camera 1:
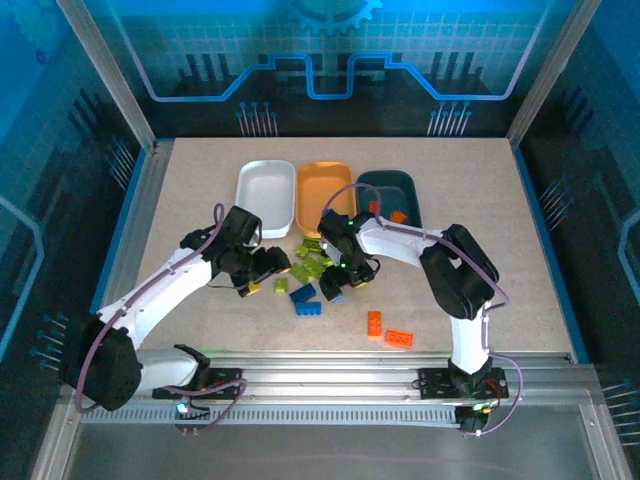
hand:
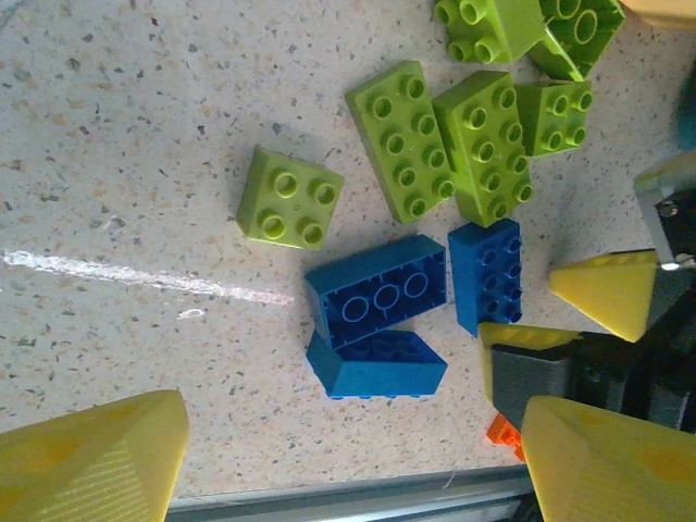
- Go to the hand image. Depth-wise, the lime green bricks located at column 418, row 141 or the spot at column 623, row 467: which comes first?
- The spot at column 623, row 467.
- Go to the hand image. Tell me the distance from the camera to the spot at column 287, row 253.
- About 0.187 meters.
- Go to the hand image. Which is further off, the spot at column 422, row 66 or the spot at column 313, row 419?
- The spot at column 313, row 419.
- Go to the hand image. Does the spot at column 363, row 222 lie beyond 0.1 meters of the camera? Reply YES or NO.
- YES.
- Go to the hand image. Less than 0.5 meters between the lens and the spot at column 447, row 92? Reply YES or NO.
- YES.
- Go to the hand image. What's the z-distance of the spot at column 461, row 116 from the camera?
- About 0.175 meters.
